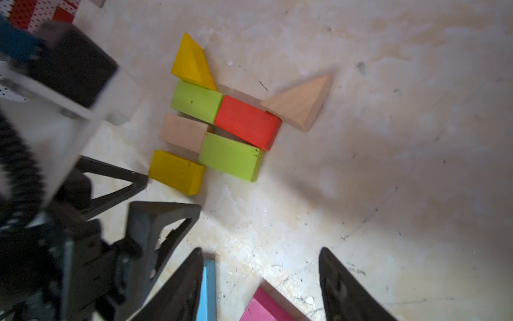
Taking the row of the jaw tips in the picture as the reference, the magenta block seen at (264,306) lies below it.
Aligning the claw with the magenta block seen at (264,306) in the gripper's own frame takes 5 millimetres right and 80 millimetres down.
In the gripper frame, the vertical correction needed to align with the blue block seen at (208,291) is 92 millimetres down.
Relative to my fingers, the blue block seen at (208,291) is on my left.
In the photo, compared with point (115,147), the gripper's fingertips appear lower.
